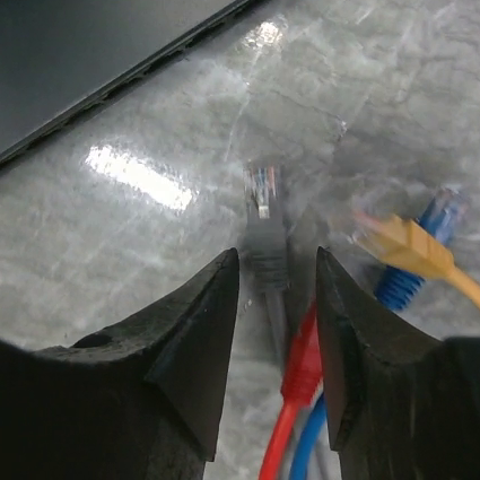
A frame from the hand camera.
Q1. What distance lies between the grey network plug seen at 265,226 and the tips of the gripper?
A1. 1.2 centimetres.

